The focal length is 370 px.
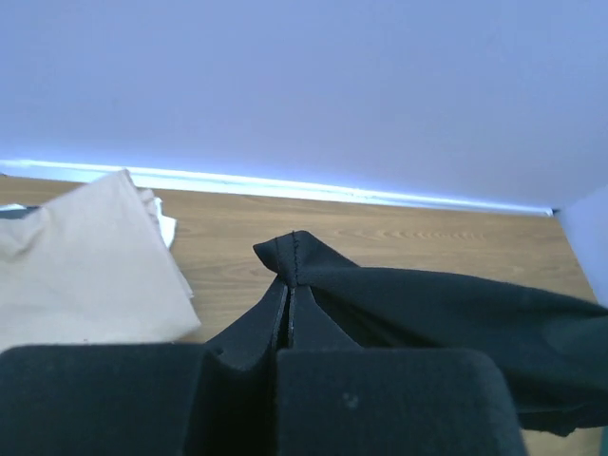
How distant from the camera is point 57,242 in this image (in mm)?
425

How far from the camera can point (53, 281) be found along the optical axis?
1.313ft

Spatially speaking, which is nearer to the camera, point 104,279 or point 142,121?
point 104,279

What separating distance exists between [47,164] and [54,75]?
0.558ft

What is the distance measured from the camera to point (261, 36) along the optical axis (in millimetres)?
417

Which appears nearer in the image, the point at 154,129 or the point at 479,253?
the point at 154,129

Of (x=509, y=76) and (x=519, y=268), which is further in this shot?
(x=519, y=268)

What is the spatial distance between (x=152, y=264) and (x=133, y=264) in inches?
0.81

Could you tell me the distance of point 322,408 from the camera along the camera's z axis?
0.030m

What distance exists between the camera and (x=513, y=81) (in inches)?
20.47

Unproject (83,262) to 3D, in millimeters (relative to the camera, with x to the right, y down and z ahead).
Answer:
(-252, 34, 416)

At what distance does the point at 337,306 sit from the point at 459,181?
0.673 m

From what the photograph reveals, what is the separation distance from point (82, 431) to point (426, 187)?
2.513 feet

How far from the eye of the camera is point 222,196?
61.0 centimetres

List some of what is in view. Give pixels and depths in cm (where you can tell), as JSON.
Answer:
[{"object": "black t-shirt", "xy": [456, 313]}, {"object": "folded tan t-shirt", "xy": [80, 261], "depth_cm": 41.7}]

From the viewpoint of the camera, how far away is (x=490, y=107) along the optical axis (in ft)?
1.846

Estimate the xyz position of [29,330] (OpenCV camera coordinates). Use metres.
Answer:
(-0.269, 0.095, 0.358)

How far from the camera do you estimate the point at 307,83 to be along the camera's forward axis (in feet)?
1.582
